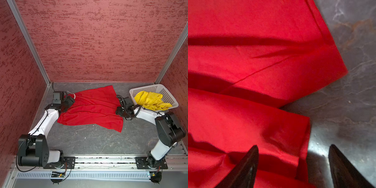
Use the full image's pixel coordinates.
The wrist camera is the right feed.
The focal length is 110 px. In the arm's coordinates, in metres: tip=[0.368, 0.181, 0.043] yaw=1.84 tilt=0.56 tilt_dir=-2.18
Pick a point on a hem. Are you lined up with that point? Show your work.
Hem: pixel (306, 130)
Where the gripper would land: (298, 141)
Error right in the image: about 0.008 m
Error up in the image: about 0.010 m
Image right, in the arm's axes = (cos(yaw), sin(yaw)) = (cos(1.84), sin(1.84)) = (-0.266, 0.964)
Image up, in the arm's axes = (-sin(yaw), cos(yaw)) = (-0.964, -0.266)
Move = error right * image right + error up * image up = 0.008 * (-0.266, 0.964) + 0.010 * (-0.964, -0.266) = (-0.012, 0.005) m
Goal = tip + move = (0.368, 0.181) + (-0.012, 0.005) = (0.356, 0.186) m
Length of the move = sqrt((-0.012)^2 + 0.005^2) = 0.013 m
Lined up (within 0.02 m)? 0.013 < 0.02, so yes
